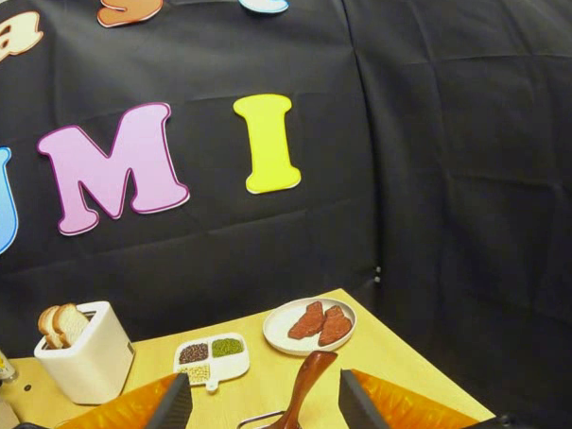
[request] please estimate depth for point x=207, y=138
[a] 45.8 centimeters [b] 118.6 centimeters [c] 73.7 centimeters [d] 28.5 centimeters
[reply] c
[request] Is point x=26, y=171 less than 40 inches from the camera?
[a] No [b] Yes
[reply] b
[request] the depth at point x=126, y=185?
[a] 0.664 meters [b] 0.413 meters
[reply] a
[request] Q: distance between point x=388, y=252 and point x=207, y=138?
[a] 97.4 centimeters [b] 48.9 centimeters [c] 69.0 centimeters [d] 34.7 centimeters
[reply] c
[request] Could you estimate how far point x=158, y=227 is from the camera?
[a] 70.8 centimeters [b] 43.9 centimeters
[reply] a
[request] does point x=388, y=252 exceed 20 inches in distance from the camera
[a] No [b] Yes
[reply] b
